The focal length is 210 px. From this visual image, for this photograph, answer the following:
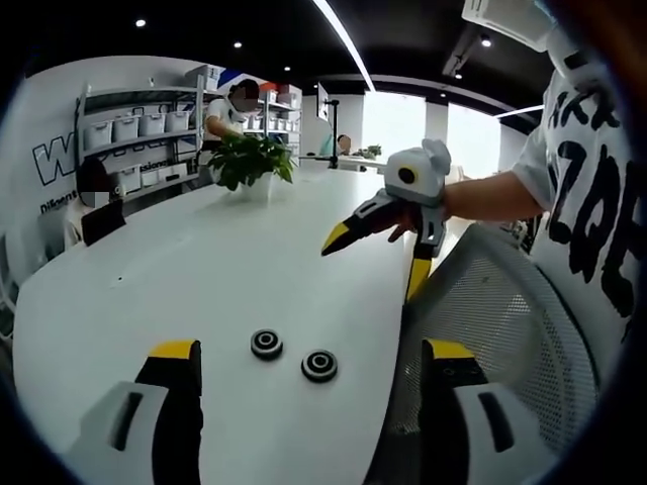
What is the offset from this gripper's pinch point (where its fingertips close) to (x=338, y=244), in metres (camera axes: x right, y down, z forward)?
(0.019, -0.061, 0.152)

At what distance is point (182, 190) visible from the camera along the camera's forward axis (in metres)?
2.303

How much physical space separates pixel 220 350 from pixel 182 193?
2.752 meters

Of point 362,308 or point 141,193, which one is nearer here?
point 362,308

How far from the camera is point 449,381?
2.47 inches

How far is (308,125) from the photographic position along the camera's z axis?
500.0 cm

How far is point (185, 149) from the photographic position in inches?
90.31

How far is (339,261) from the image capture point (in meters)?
0.474

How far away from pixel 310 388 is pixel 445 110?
597.2 centimetres

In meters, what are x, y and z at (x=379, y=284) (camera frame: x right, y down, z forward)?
(0.116, 0.075, 0.402)

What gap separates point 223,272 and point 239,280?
50mm

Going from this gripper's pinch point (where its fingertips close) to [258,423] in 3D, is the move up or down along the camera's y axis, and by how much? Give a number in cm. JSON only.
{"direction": "down", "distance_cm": 13.4}

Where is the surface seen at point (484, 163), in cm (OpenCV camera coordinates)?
(412.3, -206.8, 387.8)

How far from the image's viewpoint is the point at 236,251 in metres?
0.497

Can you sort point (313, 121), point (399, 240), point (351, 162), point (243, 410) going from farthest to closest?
point (313, 121) → point (351, 162) → point (399, 240) → point (243, 410)

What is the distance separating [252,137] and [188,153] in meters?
2.349

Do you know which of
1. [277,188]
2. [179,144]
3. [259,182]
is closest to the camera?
[259,182]

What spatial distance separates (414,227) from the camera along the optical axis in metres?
0.290

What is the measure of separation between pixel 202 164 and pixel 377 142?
4562 millimetres

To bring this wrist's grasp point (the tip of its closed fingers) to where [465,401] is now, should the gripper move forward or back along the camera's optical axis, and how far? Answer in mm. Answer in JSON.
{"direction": "back", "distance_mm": 68}

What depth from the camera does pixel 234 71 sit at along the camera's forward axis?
256.6 centimetres

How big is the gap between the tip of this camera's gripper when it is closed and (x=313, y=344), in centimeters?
17.8

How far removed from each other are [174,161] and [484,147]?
6.393m

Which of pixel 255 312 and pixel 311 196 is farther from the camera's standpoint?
pixel 311 196

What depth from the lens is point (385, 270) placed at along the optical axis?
1.461 ft

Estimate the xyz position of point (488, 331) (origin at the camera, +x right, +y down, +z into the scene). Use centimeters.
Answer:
(18.1, 9.2, 16.2)

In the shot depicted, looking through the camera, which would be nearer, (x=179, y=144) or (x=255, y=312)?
(x=255, y=312)
